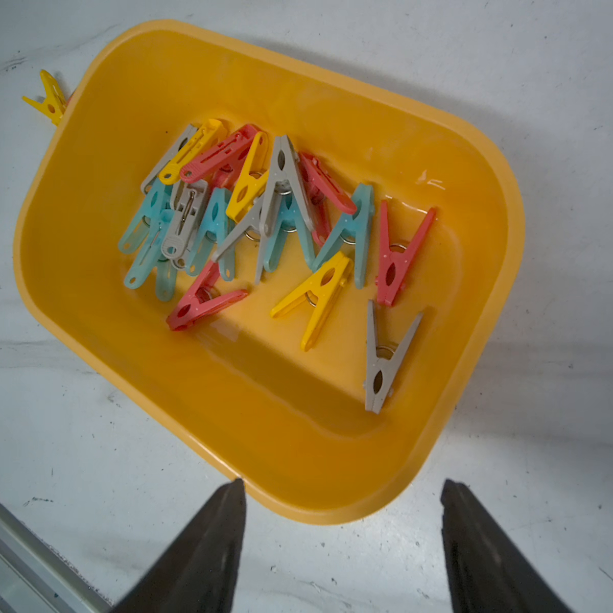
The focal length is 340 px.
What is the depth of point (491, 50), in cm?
20.3
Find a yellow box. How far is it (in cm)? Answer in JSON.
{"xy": [258, 403], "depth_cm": 20.1}
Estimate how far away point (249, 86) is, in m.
0.19
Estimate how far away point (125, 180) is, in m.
0.24
